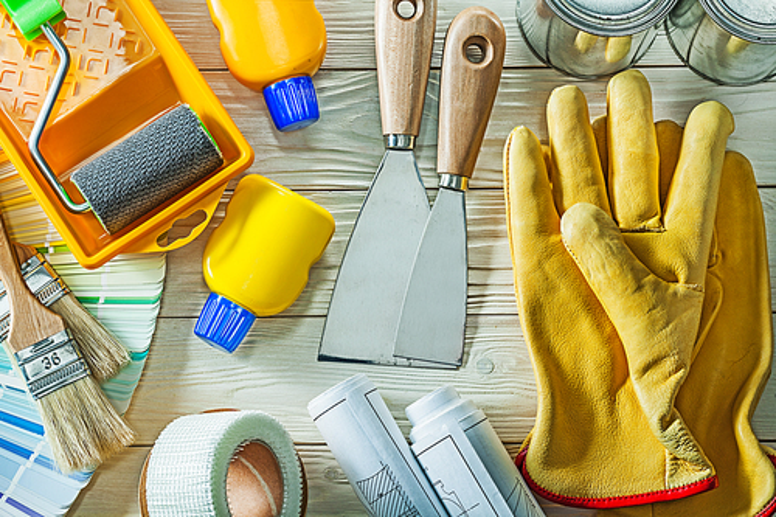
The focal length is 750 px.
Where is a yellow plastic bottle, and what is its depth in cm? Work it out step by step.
Position in the image: (258, 258)
Endpoints: (211, 345), (295, 193)
Size in pixels = sqrt((295 - 211)^2 + (345 - 193)^2) = 174 px
Real size: about 10.2 cm
Depth = focal length * real size / size in pixels = 750 * 10.2 / 174 = 44.0 cm
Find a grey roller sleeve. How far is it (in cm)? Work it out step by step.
Position in the image: (148, 168)
Endpoints: (90, 204), (207, 132)
Size in pixels = sqrt((207 - 90)^2 + (204 - 132)^2) = 137 px
Real size: about 7.6 cm
Depth = focal length * real size / size in pixels = 750 * 7.6 / 137 = 41.6 cm
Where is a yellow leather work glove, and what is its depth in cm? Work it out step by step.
Position in the image: (613, 297)
Endpoints: (610, 505), (616, 76)
Size in pixels = sqrt((616 - 610)^2 + (505 - 76)^2) = 429 px
Real size: about 25.3 cm
Depth = focal length * real size / size in pixels = 750 * 25.3 / 429 = 44.2 cm
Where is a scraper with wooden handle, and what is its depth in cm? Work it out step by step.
Position in the image: (453, 170)
Endpoints: (426, 359), (481, 8)
Size in pixels = sqrt((481 - 426)^2 + (359 - 8)^2) = 355 px
Real size: about 22.1 cm
Depth = focal length * real size / size in pixels = 750 * 22.1 / 355 = 46.7 cm
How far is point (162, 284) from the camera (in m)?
0.471
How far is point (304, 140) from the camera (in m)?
0.482
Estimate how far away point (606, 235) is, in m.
0.419
